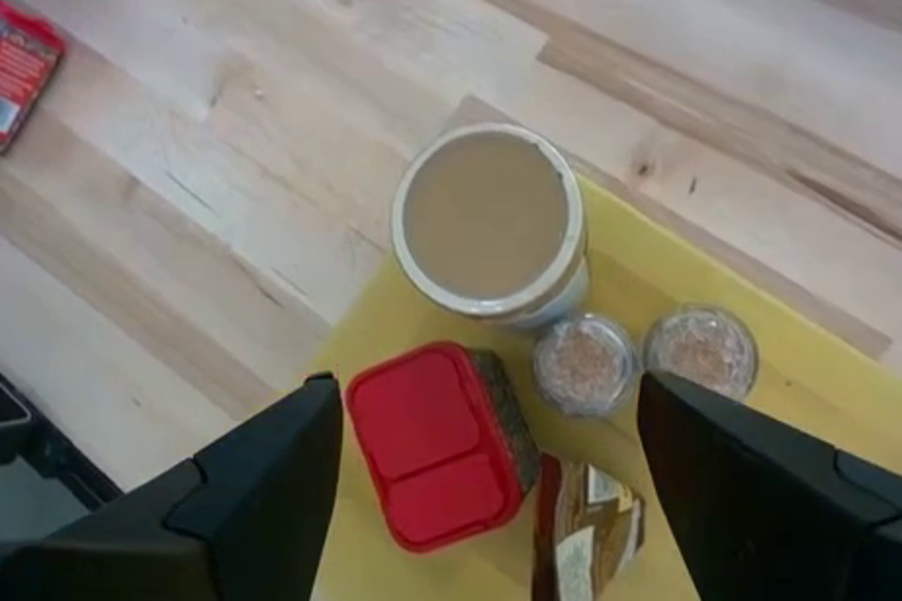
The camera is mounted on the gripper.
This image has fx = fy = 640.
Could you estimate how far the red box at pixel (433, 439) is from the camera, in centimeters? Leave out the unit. 21.6
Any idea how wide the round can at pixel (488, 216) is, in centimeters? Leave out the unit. 5.9
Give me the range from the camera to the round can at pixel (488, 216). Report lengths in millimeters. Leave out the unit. 191
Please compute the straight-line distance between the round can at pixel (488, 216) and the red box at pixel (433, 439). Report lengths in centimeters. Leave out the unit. 7.8
